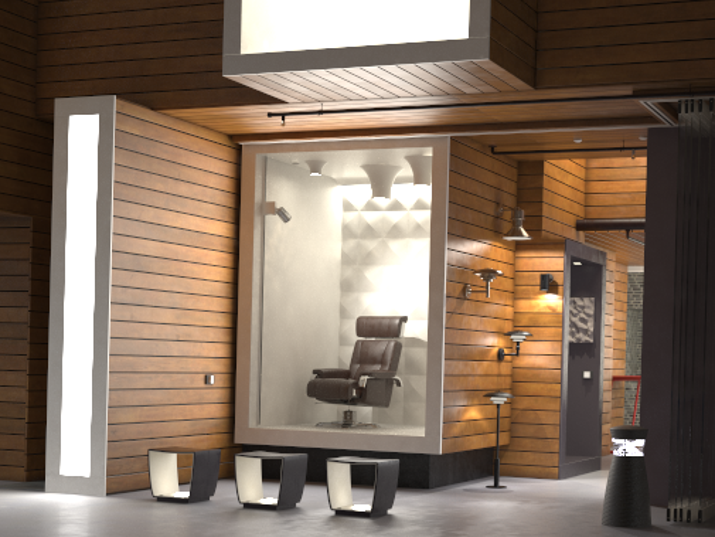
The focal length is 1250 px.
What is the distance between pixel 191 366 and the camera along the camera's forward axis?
10.9m

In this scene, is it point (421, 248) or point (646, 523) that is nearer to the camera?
point (646, 523)

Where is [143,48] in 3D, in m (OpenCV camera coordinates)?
(-1.70, -1.76, 10.57)

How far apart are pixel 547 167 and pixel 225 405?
3.82 metres

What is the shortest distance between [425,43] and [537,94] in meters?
1.17

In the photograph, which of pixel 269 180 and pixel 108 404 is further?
pixel 269 180

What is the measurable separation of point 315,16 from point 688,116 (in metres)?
3.04

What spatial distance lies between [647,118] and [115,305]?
4388mm

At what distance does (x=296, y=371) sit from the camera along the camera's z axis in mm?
12110

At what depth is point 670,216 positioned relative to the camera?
989cm

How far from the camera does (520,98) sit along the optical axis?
932cm

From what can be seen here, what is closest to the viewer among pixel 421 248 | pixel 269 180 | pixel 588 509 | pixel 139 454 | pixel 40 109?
pixel 588 509

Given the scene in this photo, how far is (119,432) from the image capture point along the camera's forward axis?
10.0 metres

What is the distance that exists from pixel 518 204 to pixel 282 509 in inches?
173

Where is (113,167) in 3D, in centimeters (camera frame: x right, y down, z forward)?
(-186, -76, 1004)

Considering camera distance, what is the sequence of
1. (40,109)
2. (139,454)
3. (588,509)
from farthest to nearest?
(40,109)
(139,454)
(588,509)

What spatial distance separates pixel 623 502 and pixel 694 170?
240 centimetres

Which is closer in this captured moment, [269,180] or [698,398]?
[698,398]

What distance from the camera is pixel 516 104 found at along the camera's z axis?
915 cm

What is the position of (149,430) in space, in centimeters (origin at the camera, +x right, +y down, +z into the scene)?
(-168, 131, 1035)

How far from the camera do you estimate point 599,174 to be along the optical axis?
13.3 meters

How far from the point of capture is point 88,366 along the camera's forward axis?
393 inches

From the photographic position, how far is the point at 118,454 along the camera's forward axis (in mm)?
9998
